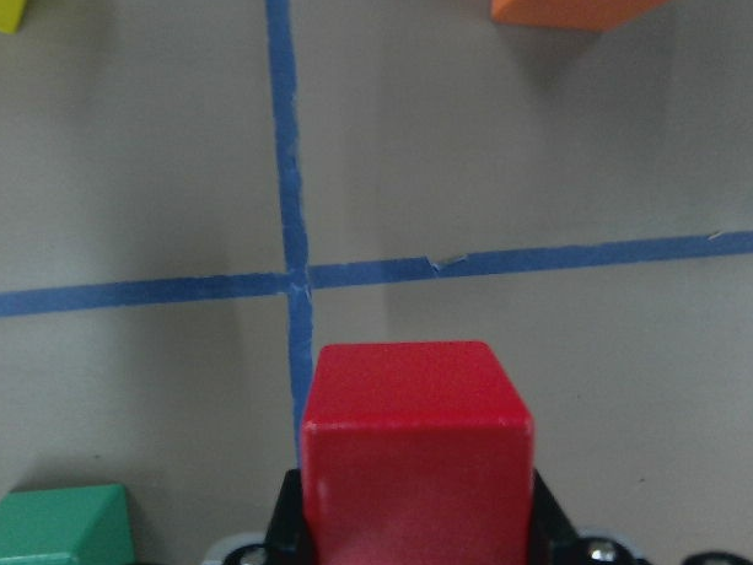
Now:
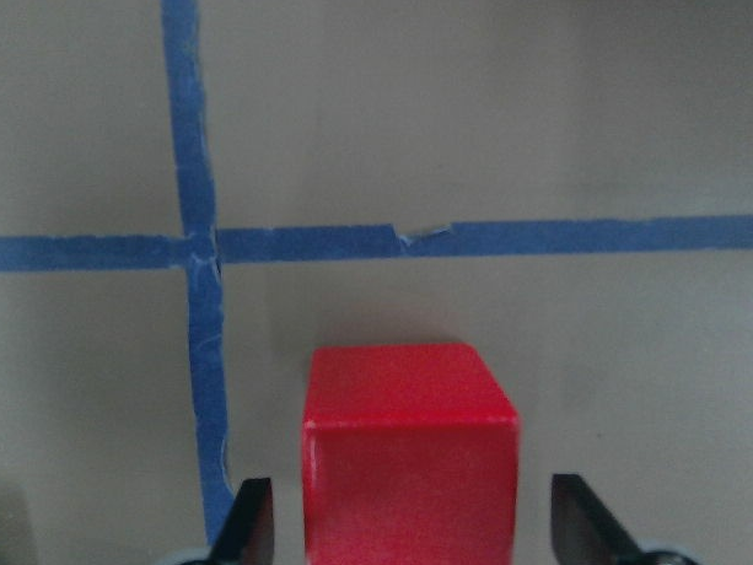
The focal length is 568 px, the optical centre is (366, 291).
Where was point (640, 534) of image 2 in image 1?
on the gripper
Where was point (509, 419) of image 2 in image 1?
moved
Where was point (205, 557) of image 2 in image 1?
on the gripper
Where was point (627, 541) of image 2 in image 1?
on the gripper
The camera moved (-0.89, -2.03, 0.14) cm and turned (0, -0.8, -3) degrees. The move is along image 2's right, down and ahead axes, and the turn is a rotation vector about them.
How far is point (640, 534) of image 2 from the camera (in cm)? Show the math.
In image 1: it moves with the camera, so can't triangulate
Estimated depth ≈ 11.7 cm
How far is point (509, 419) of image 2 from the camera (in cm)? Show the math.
In image 1: it moved, so can't triangulate
Estimated depth ≈ 15.6 cm
